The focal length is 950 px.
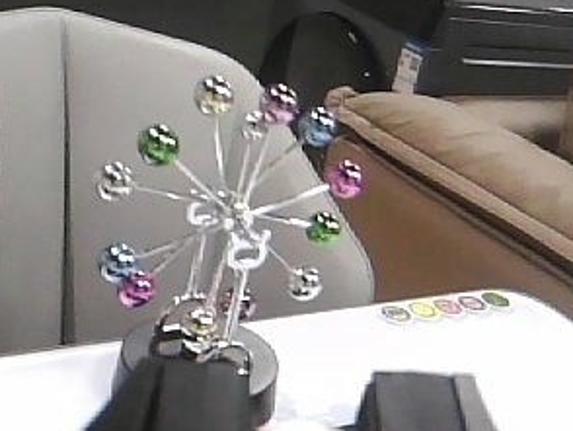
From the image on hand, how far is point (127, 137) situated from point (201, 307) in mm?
266

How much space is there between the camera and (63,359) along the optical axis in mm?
633

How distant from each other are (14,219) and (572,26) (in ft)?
4.681

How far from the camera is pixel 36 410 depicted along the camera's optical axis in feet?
1.909

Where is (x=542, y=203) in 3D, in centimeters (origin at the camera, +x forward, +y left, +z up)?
(133.3, -36.0, 1.6)

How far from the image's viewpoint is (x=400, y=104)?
159.4cm

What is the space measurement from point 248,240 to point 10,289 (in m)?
0.302

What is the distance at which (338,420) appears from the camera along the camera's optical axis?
0.630m

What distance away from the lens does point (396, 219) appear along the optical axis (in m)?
1.551

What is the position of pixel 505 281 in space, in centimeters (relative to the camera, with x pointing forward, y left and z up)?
(136.0, -31.4, -9.5)

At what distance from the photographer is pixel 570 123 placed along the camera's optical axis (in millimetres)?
1633

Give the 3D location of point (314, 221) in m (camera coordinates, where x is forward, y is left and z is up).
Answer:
(0.620, -0.018, -0.004)

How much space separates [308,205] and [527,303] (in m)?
0.213

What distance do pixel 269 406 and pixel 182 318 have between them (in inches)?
3.20

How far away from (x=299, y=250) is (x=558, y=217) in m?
0.603

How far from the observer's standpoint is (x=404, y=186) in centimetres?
153.6

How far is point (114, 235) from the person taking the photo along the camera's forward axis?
2.692ft

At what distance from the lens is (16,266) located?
2.577ft
